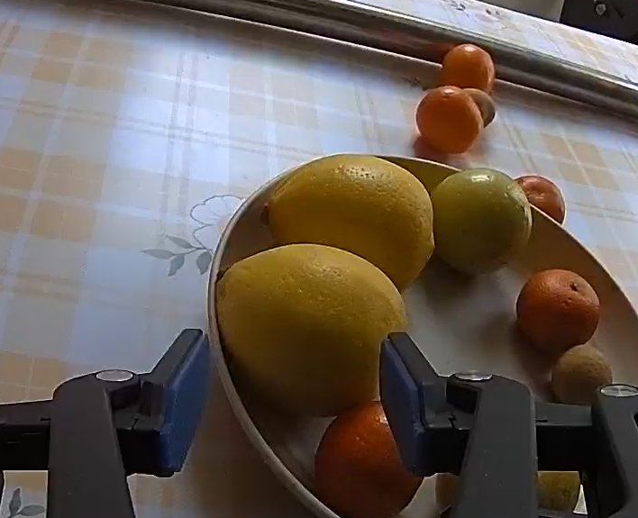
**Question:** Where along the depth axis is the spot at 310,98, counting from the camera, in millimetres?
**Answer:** 368 mm

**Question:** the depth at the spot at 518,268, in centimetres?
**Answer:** 31.2 cm

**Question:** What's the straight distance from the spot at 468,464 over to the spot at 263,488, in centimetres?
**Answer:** 14.2 cm

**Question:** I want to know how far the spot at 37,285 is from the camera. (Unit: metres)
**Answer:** 0.232 m

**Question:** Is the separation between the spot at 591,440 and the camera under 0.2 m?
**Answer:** Yes

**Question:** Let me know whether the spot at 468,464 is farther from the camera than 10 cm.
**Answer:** No

